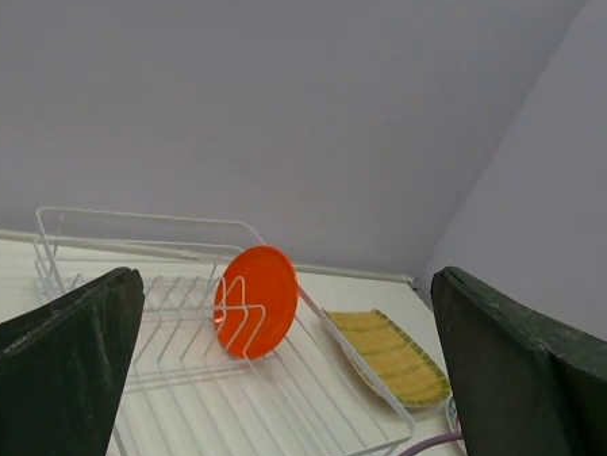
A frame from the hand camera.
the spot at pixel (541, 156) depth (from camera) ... 98.5 cm
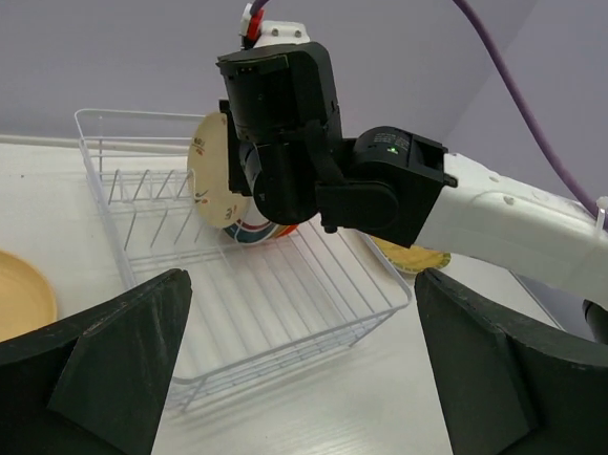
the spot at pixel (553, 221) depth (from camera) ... 25.8 cm
